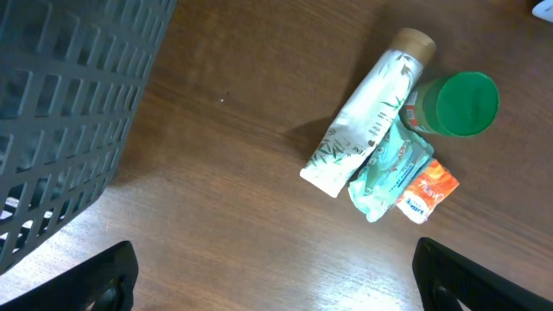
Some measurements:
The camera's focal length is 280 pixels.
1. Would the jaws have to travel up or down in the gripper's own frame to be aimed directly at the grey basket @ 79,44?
up
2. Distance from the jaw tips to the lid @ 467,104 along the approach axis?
approximately 8.0 in
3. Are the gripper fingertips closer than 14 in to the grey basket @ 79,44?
yes
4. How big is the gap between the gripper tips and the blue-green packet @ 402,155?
approximately 11.0 in
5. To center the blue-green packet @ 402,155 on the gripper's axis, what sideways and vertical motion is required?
right by 5.8 in, down by 2.8 in
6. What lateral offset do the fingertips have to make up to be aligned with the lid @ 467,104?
right by 7.6 in
